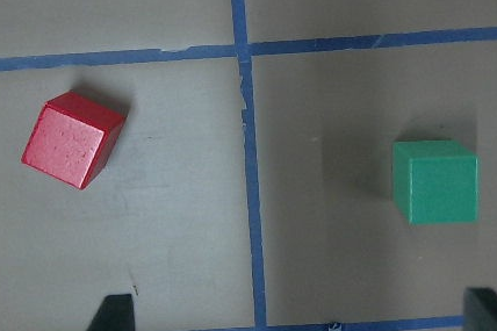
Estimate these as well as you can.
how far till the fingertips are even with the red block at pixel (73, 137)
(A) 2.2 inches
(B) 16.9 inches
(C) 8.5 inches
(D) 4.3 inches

C

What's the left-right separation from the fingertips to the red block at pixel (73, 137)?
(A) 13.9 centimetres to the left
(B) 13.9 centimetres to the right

A

